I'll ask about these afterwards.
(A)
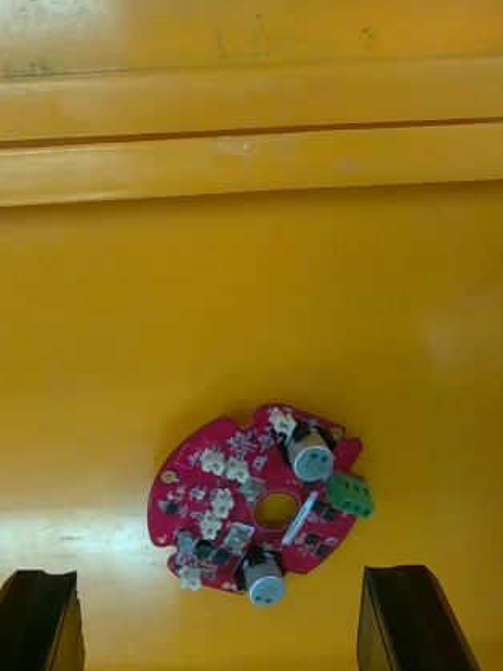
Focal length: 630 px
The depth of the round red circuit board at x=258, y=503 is 27cm.
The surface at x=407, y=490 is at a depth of 28cm.
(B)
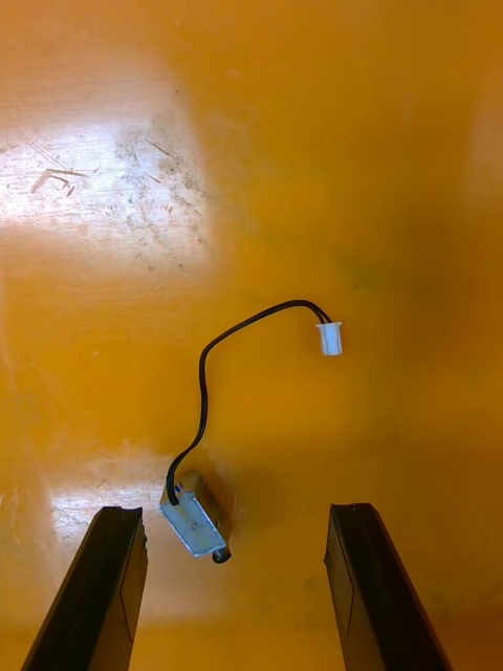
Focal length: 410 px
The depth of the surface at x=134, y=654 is 14cm.
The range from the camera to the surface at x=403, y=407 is 11cm.
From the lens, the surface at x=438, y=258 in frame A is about 24cm away.
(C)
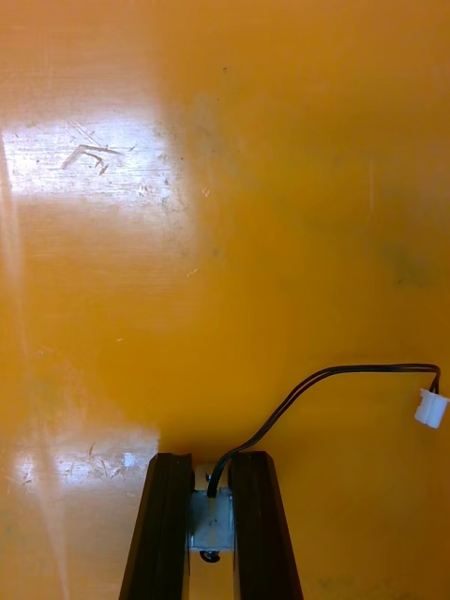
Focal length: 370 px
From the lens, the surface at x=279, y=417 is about 10cm away.
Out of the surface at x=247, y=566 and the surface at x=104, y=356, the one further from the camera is the surface at x=104, y=356.
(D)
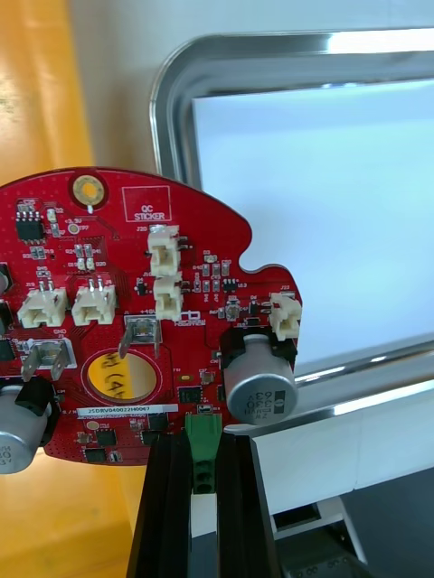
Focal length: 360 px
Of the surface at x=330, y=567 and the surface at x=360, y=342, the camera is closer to the surface at x=360, y=342.
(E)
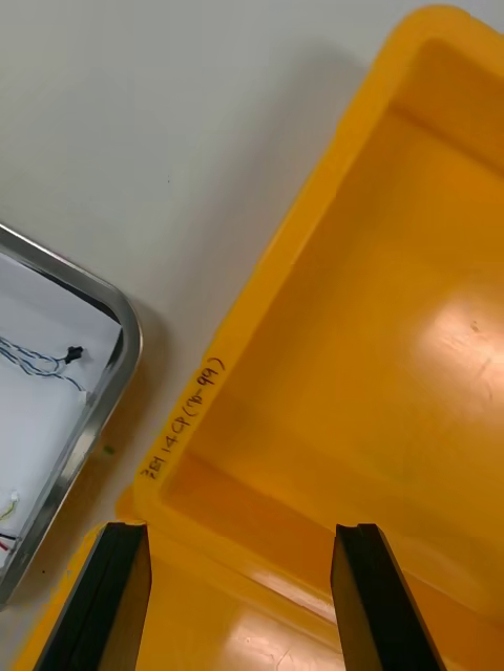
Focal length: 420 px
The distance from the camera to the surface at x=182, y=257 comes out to 28cm.
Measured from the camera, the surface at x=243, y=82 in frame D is 21cm away.
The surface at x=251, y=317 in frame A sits 25cm from the camera.
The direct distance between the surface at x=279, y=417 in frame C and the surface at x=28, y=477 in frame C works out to 7cm.
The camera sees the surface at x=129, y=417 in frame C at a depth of 10cm.
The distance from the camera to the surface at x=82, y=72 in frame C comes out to 8cm.
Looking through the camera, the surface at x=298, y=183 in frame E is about 27cm away.
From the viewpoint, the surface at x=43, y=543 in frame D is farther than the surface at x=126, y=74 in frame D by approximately 8cm.
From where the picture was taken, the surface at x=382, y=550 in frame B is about 8cm away.
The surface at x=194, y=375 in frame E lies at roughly 22cm from the camera.
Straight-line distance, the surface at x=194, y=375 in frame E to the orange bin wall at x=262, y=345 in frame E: 8cm.
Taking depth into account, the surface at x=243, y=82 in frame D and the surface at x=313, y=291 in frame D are 15cm apart.
